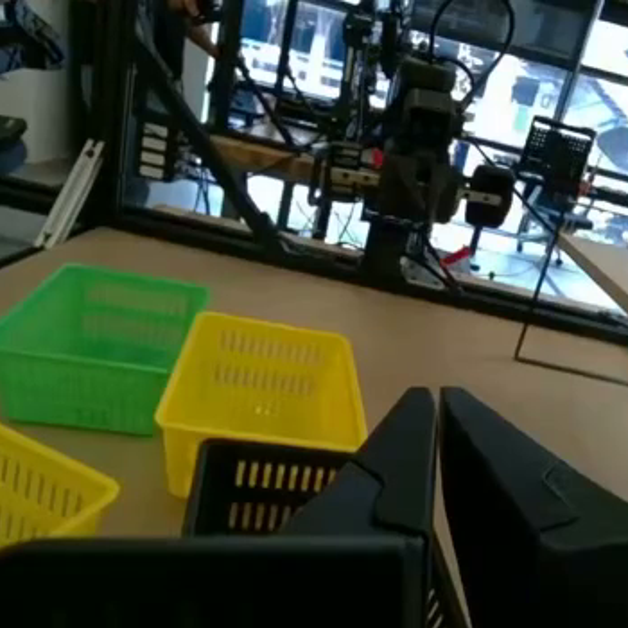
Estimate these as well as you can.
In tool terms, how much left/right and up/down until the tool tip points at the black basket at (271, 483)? Just 7.8 centimeters to the left and 13.5 centimeters down.
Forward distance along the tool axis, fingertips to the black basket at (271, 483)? Approx. 17.0 centimeters.
